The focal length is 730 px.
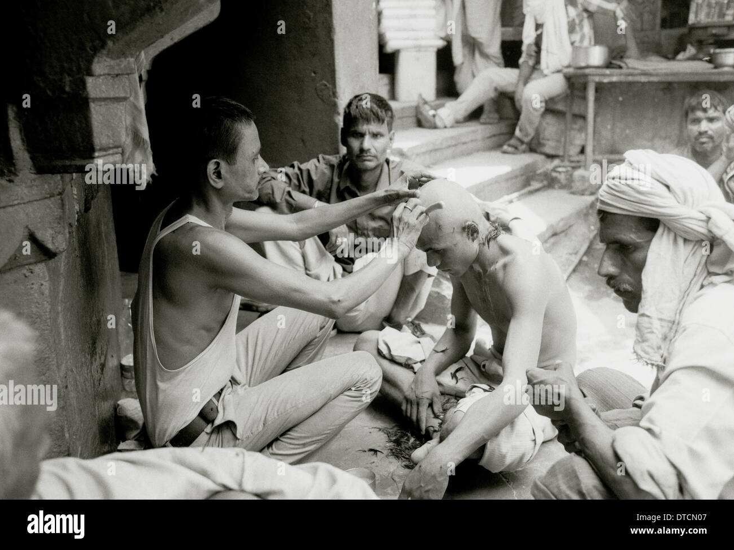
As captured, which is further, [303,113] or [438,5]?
[438,5]

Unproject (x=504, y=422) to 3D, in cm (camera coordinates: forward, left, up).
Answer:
(301, -57, -61)

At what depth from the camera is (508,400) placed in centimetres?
299

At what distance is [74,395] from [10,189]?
38.0 inches

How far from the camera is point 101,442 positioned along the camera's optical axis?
364cm

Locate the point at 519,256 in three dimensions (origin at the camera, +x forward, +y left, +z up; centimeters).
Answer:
(324, -68, 8)

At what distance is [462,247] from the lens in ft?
10.7

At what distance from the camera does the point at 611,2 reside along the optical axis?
895cm

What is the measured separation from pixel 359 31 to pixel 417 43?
3.85 metres

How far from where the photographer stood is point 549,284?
3.25 metres

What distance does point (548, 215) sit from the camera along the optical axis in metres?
7.77

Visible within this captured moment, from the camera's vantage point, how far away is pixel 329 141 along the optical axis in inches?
218

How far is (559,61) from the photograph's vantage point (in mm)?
9141

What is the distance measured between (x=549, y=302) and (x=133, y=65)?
6.62 feet

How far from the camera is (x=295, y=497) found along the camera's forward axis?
68.5 inches

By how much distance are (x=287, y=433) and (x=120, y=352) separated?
1.73 m

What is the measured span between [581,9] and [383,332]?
676 centimetres

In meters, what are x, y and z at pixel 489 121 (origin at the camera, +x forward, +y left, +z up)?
(9.60, -1.61, 2.03)
